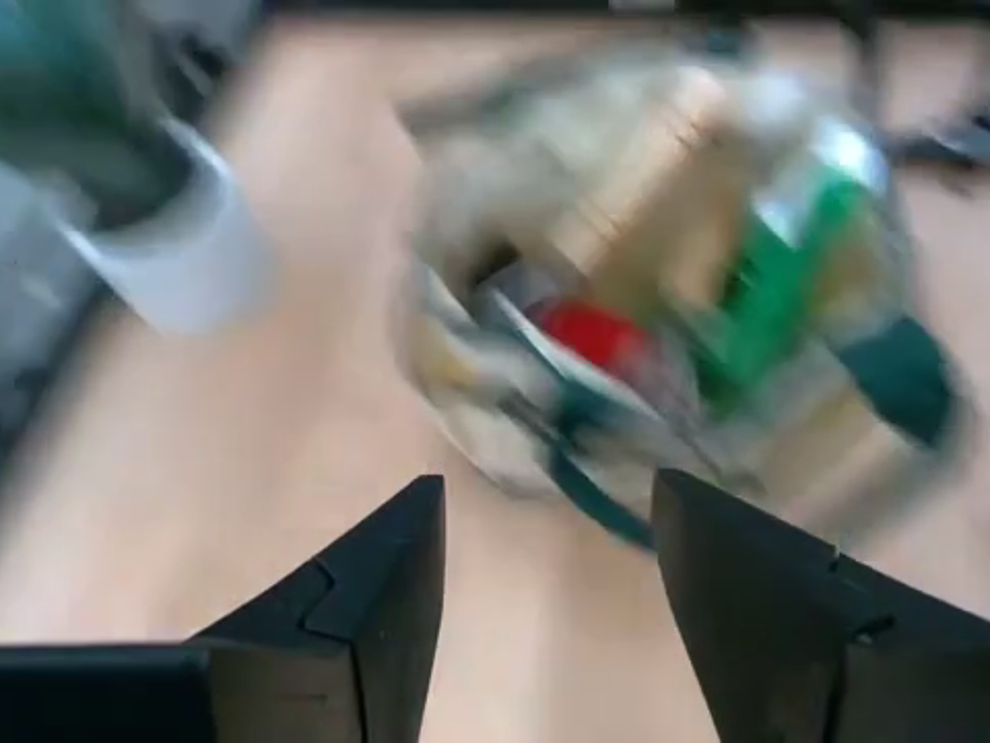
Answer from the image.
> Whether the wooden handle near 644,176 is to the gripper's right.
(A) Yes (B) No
(A)
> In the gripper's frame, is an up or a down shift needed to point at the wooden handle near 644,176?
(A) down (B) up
(B)
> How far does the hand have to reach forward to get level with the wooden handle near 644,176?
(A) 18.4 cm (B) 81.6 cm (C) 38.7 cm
(A)
